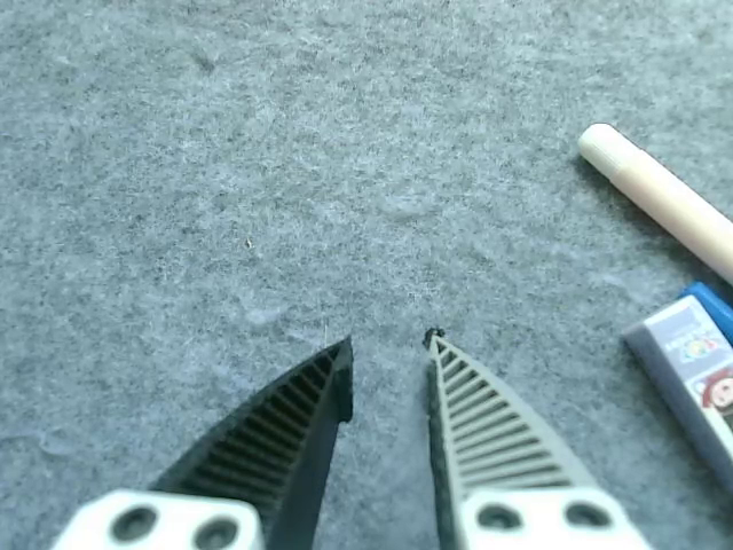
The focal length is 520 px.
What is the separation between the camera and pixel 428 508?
0.457 feet

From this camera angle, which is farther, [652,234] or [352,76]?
[352,76]

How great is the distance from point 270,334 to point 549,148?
0.342 ft

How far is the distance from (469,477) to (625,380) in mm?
81

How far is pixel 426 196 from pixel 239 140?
0.216ft

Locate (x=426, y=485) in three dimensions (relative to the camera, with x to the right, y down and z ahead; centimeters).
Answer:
(1.7, 5.7, 14.1)

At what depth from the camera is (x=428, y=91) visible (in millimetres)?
173

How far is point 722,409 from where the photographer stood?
126mm

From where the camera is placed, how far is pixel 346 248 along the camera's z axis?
16.1 cm

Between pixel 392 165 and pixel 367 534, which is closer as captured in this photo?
pixel 367 534

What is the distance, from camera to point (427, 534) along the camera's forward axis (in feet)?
0.451

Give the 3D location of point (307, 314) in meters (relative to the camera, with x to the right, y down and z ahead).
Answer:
(-0.018, 0.012, 0.156)

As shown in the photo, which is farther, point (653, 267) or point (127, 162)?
point (127, 162)

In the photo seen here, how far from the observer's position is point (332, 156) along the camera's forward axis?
0.170 m

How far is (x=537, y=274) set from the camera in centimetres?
15.4

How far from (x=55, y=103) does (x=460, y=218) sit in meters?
0.149

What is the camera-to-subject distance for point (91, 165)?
0.177m
